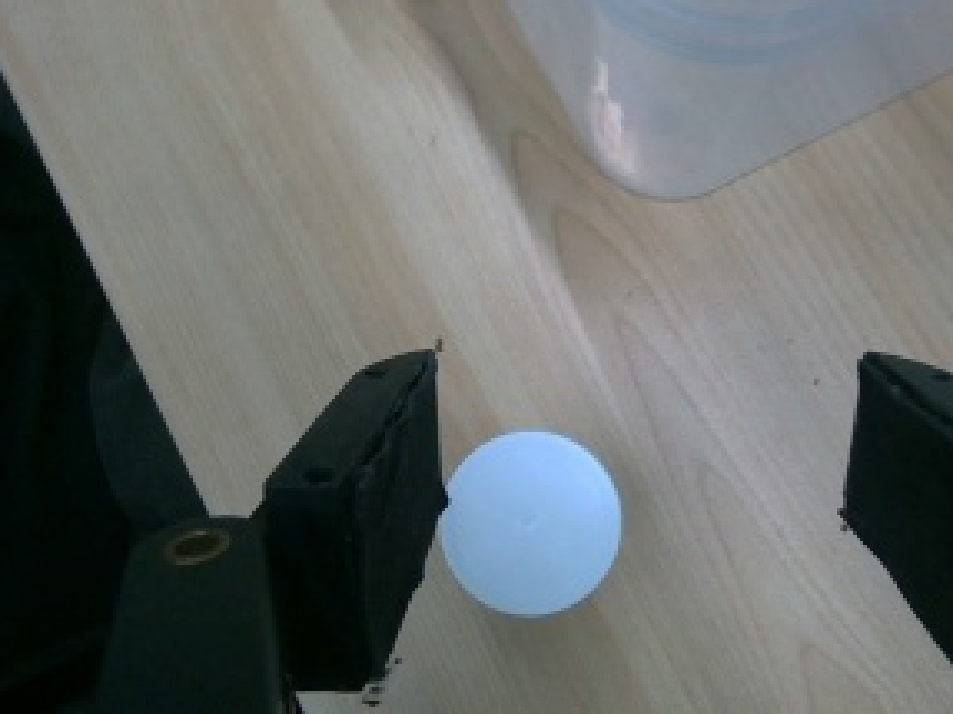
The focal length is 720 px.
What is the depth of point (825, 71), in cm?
18.5
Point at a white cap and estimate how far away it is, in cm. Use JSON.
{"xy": [526, 523], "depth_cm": 15.8}
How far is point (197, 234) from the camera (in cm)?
22.2
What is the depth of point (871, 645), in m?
0.206
